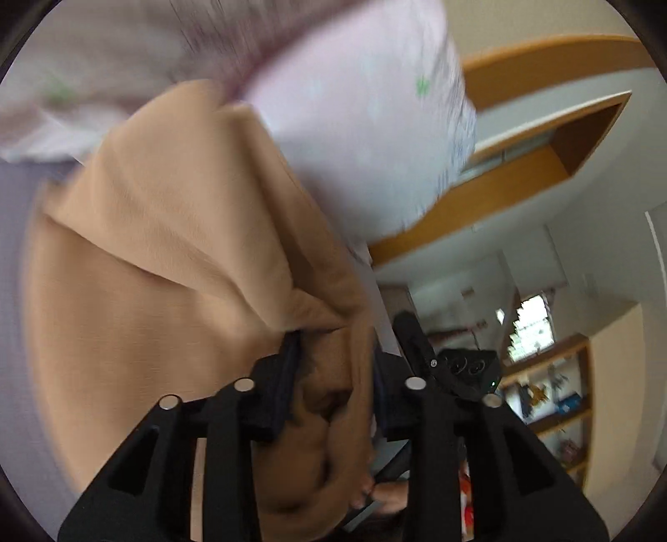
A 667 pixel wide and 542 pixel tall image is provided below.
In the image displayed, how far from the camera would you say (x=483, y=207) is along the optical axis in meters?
1.48

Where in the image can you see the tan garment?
[174,250]

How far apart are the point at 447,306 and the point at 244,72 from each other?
161.01 inches

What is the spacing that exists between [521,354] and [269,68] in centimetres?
452.5

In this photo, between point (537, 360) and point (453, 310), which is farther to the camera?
point (453, 310)

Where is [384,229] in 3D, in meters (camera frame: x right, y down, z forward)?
(0.097, -0.081, 0.468)

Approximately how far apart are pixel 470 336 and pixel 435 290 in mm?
922

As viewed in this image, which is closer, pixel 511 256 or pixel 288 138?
pixel 288 138

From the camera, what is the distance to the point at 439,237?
1.63 m

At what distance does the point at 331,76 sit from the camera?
18.5cm

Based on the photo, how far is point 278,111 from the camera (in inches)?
7.87

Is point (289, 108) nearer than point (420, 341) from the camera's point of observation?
No

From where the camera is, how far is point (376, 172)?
0.984 ft

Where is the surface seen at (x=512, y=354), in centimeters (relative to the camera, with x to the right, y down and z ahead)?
(285.4, 129.1, 321.8)

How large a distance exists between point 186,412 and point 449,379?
144 mm

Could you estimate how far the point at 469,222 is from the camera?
1.54 meters

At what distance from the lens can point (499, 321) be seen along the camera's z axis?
3.45 m

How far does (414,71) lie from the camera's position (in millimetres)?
201
